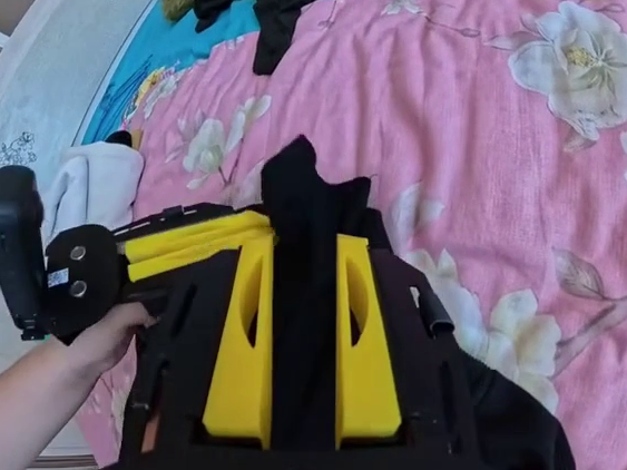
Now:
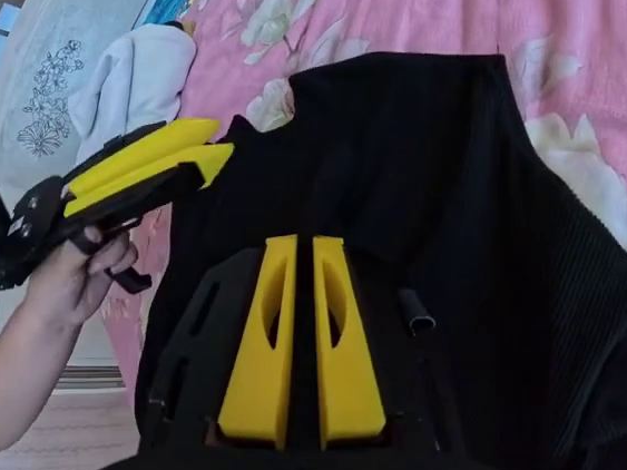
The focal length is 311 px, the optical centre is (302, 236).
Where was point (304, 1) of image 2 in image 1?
[234, 135]
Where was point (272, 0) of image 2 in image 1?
[208, 129]
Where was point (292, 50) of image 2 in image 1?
[226, 181]
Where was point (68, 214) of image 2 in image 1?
moved
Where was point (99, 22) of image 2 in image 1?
[51, 115]
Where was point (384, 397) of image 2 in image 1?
on the gripper
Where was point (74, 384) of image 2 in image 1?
out of view
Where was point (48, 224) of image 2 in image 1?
moved
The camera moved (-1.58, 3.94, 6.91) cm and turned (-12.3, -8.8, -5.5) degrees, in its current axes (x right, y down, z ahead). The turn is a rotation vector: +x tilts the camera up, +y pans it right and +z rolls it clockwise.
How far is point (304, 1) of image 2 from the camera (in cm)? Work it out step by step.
Match in image 1: (234, 135)
Lens distortion: too large to triangulate
Estimated depth ≈ 27.3 cm
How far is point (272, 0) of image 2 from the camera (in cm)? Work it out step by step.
Match in image 1: (208, 129)
Lens distortion: too large to triangulate
Estimated depth ≈ 31.4 cm
